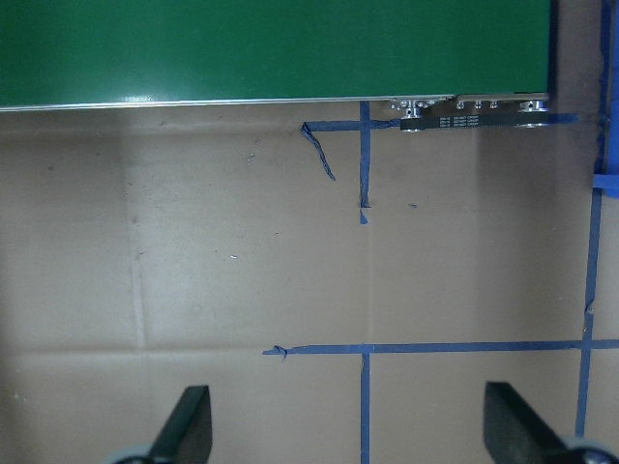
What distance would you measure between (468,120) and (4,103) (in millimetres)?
409

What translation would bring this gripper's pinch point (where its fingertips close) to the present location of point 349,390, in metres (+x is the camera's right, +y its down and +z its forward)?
(0.031, 0.118, 0.339)

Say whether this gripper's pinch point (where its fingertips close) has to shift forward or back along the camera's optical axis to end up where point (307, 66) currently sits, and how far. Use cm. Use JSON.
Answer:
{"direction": "forward", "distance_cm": 22.3}

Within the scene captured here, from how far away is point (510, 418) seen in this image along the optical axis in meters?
0.125

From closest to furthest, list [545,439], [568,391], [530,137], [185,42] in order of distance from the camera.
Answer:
1. [545,439]
2. [185,42]
3. [530,137]
4. [568,391]

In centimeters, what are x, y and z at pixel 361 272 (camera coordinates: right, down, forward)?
(5.3, 4.3, 48.0)

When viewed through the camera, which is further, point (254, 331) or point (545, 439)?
point (254, 331)

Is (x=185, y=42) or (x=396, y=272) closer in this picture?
(x=185, y=42)

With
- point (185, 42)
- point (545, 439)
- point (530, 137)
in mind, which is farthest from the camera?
point (530, 137)

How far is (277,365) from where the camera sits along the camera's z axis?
1.631ft

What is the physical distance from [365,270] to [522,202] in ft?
0.581

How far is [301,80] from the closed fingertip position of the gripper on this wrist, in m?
0.293

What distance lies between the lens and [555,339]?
19.12 inches

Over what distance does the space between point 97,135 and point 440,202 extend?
362mm

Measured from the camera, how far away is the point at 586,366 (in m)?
0.489

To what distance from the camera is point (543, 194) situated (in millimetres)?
464

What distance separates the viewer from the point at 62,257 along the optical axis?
485 mm

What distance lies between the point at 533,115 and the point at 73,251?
473 millimetres

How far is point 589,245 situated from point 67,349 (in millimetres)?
576

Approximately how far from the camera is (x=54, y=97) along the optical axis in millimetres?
391

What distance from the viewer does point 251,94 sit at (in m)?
0.387

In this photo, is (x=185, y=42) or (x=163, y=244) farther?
(x=163, y=244)

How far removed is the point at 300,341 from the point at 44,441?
1.057 ft

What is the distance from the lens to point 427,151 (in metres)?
0.460

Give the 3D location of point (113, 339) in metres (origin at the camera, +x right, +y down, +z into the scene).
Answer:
(-0.219, 0.119, 0.497)

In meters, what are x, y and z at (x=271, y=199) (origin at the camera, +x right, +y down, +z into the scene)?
(-0.042, -0.034, 0.471)

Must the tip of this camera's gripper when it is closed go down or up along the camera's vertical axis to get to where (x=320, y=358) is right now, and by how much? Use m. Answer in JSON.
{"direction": "down", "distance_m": 0.081}
